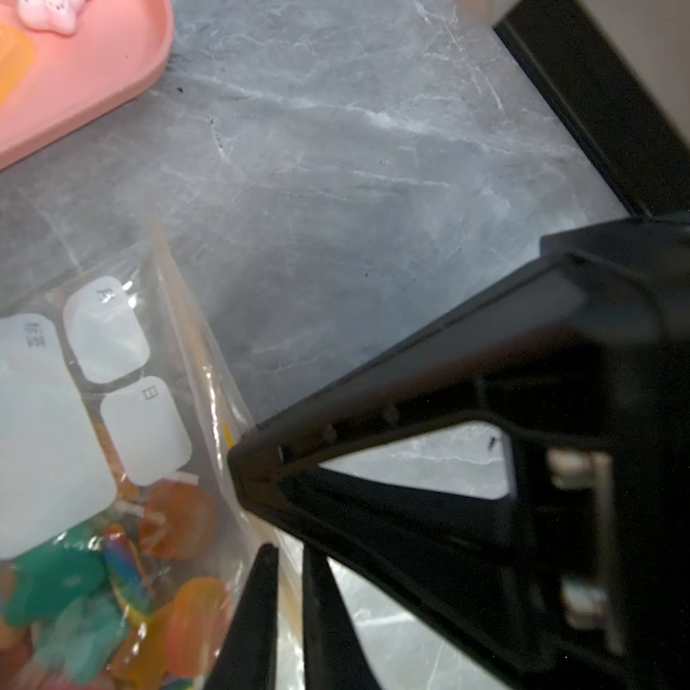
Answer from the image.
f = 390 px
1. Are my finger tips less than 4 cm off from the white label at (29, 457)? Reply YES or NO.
NO
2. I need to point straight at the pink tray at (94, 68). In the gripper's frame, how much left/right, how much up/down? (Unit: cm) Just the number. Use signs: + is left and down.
(7.3, -10.7)
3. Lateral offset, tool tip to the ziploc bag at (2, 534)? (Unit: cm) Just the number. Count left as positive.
6.6
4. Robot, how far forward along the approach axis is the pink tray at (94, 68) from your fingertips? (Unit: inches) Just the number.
4.3
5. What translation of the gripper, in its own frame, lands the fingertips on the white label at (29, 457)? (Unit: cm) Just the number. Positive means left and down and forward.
(6.4, -2.2, 1.0)
